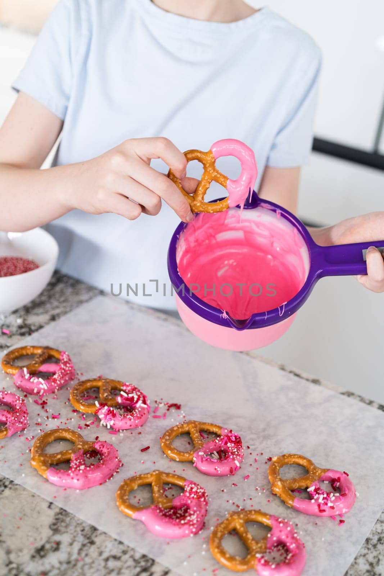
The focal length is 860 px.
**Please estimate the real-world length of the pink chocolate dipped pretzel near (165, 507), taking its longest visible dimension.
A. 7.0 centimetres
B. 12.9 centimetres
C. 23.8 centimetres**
A. 7.0 centimetres

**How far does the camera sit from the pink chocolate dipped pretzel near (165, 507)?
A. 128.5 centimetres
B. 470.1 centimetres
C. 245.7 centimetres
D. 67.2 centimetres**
D. 67.2 centimetres

